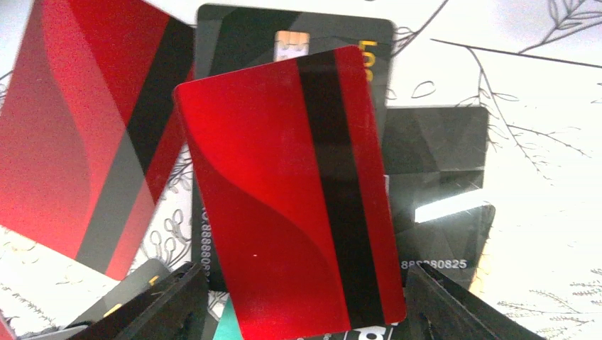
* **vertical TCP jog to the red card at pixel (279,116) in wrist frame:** Up 49 millimeters
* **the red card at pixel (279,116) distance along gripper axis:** 11 millimeters
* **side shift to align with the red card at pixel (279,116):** Left 8 millimeters
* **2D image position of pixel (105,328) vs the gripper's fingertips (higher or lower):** Lower
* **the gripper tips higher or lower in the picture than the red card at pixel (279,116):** Lower
